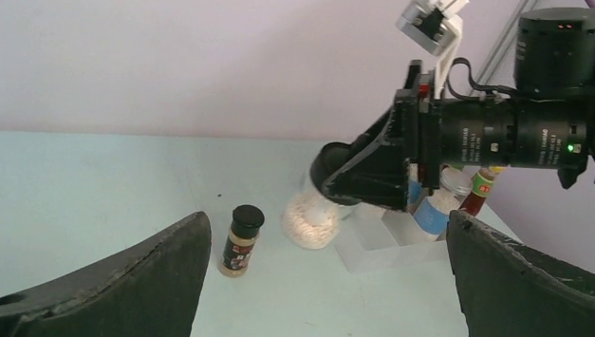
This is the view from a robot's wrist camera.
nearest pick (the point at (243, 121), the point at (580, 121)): the point at (580, 121)
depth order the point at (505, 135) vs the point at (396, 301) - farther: the point at (396, 301)
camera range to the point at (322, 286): 606 mm
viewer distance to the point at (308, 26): 749 mm
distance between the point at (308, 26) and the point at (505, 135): 527 mm
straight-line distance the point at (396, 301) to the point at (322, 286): 122 mm
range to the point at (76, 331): 73 mm
